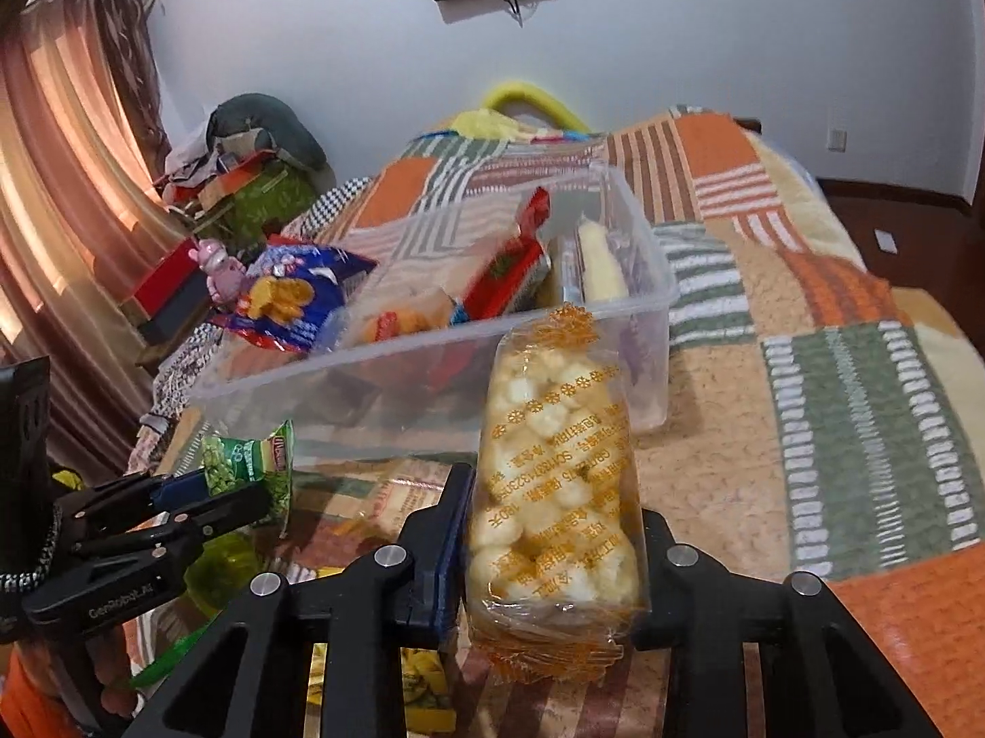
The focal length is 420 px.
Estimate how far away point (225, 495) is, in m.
0.15
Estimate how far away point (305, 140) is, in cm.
136.9
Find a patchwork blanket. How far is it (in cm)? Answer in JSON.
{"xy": [839, 435], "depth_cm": 14.3}
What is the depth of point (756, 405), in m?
0.17
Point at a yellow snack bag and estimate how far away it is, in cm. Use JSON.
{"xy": [556, 534], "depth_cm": 7.5}
